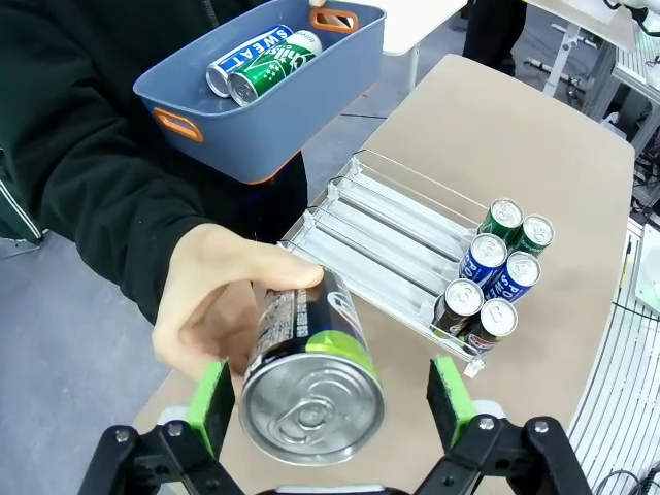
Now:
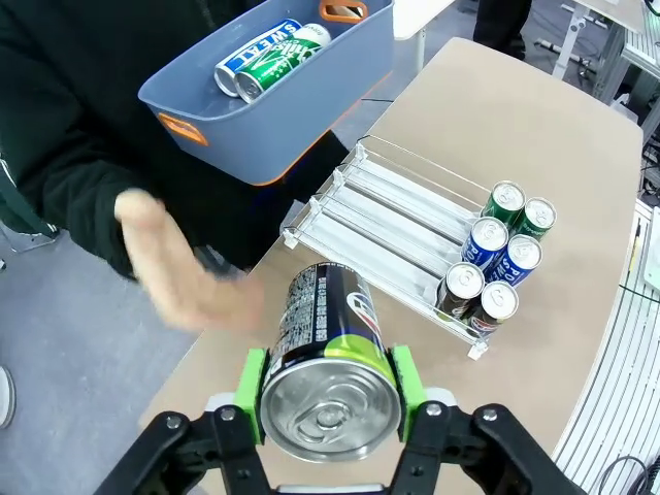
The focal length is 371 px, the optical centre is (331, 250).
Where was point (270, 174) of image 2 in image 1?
moved
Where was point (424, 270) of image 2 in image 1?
[419, 287]
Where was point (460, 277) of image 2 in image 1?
[459, 294]
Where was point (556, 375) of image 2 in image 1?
[551, 392]
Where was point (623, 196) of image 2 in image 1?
[616, 213]
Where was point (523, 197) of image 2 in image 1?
[521, 214]
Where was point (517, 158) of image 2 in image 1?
[511, 175]
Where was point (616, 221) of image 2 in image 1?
[609, 238]
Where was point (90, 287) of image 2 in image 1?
[73, 296]
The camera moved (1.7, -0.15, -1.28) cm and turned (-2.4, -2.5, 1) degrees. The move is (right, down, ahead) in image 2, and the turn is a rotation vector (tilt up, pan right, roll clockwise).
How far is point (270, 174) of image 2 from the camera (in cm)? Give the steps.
Match in image 1: it moved, so can't triangulate
Depth by eye: about 40.6 cm
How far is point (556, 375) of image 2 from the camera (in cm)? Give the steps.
Match in image 1: (551, 392)
Lens distortion: too large to triangulate
Depth by eye: about 50.0 cm
